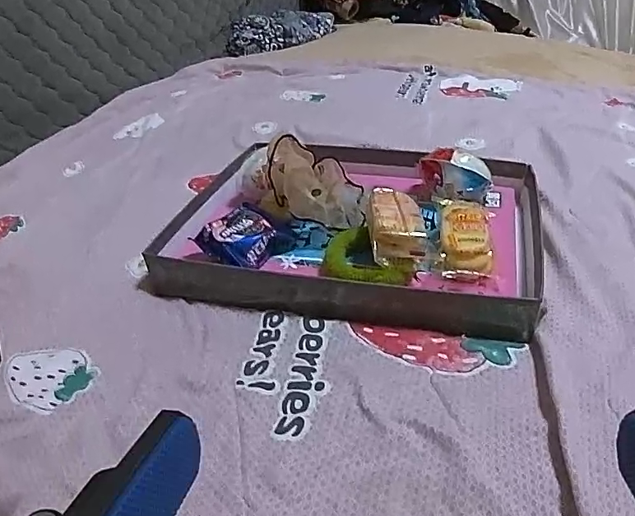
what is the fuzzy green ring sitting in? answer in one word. box
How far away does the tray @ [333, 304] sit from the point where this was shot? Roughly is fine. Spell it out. Three hundred forty-seven millimetres
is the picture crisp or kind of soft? it's kind of soft and grainy, with fine details smudged.
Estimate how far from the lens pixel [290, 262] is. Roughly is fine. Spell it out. Four hundred eleven millimetres
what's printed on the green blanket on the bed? the blanket is actually pink, and it has strawberries and some lettering printed on it.
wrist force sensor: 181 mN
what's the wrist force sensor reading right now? it's reading 181 mN.
